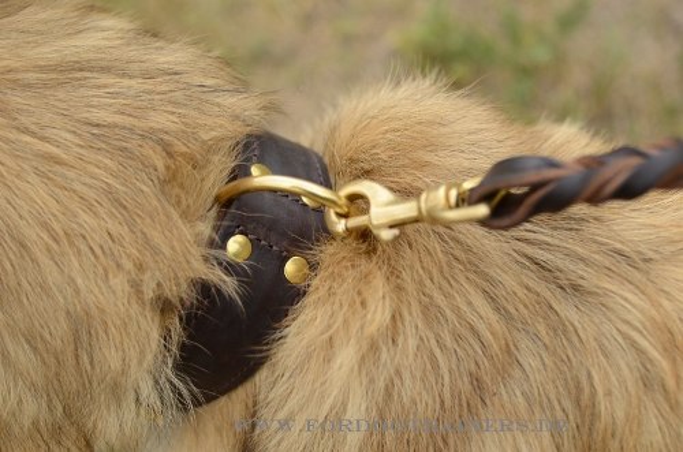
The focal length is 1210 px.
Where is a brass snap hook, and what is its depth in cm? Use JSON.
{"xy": [405, 209], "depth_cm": 45.1}
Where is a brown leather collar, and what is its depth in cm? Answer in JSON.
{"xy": [258, 276], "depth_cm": 47.8}
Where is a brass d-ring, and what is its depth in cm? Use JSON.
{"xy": [286, 187], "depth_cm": 47.4}
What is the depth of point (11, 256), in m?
0.447
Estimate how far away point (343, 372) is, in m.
0.477
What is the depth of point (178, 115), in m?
0.479
